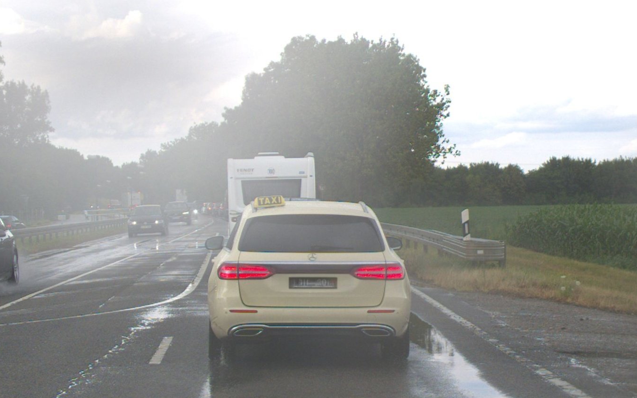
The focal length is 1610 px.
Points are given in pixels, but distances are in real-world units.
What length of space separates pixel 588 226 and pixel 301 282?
42.8 meters

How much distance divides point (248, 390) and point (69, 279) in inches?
646

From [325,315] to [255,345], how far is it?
1.05m

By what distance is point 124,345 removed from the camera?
16351 millimetres

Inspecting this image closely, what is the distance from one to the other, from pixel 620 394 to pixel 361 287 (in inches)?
105

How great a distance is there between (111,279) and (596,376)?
1721 centimetres

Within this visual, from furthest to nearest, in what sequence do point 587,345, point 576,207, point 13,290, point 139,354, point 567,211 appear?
point 576,207
point 567,211
point 13,290
point 587,345
point 139,354

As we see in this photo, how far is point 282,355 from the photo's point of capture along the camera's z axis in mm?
13599

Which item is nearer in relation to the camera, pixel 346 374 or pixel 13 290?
pixel 346 374

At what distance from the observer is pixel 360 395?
39.5 ft

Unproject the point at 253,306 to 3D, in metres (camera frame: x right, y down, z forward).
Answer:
(-0.55, 0.91, 13.74)

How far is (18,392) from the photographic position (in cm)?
1252

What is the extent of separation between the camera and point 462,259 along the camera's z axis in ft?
101

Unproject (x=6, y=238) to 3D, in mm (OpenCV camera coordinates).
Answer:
(-5224, 653, 26962)

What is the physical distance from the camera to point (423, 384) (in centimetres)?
1342

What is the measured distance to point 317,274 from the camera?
45.5 ft

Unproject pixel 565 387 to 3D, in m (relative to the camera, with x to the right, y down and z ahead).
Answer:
(1.95, 1.49, 12.81)

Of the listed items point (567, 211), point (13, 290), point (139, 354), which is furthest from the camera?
point (567, 211)

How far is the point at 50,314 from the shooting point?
20873mm

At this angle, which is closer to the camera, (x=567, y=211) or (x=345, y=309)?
(x=345, y=309)

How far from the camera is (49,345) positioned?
649 inches

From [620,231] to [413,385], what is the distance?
39080 mm

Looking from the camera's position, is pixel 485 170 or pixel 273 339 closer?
pixel 273 339
